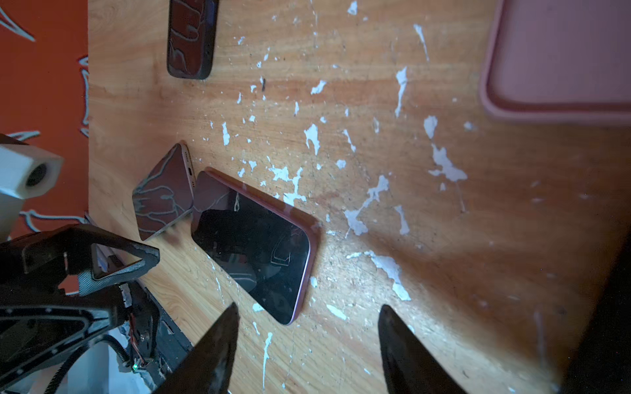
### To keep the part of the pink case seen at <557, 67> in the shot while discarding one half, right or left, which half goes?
left

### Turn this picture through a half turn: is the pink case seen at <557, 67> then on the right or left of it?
left

